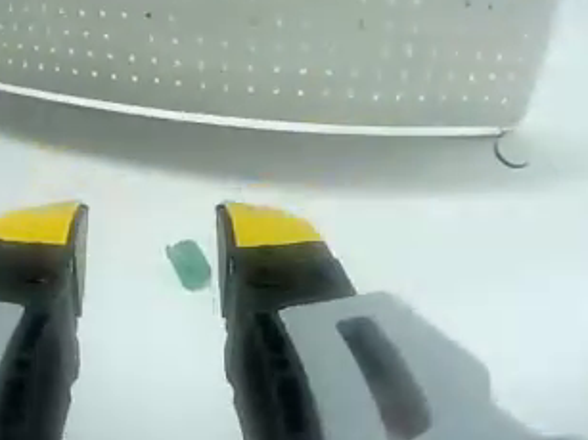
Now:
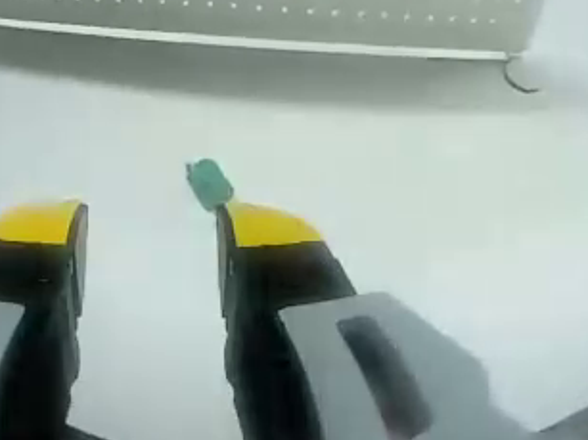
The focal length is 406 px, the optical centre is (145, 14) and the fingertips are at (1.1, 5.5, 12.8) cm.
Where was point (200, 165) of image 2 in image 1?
[182, 247]
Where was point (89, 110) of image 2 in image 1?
[87, 179]
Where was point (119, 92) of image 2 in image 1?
[113, 166]
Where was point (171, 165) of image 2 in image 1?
[159, 243]
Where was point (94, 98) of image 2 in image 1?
[93, 169]
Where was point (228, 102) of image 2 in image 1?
[219, 180]
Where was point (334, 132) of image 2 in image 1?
[320, 214]
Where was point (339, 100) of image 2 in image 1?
[328, 180]
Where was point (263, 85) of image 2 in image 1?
[258, 164]
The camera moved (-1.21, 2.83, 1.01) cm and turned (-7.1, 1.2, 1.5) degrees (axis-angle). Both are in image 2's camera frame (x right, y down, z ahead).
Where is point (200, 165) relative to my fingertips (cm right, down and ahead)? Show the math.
In image 1: (182, 247)
Lens distortion: too large to triangulate
Estimated depth ≈ 28.7 cm
Right of the camera ≈ 4.0 cm
Down from the camera ≈ 11.3 cm
Offset = (right, down, depth) - fingertips = (4.0, 11.3, 28.7) - (1.1, 5.5, 12.8) = (2.9, 5.8, 15.9) cm
Is that point where the fingertips would close? no
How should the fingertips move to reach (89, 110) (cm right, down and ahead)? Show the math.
In image 1: (87, 179)
Lens distortion: too large to triangulate
Estimated depth ≈ 37.3 cm
Right of the camera ≈ -5.4 cm
Down from the camera ≈ 9.0 cm
Offset = (right, down, depth) - fingertips = (-5.4, 9.0, 37.3) - (1.1, 5.5, 12.8) = (-6.5, 3.5, 24.5) cm
Is that point where the fingertips would close? no
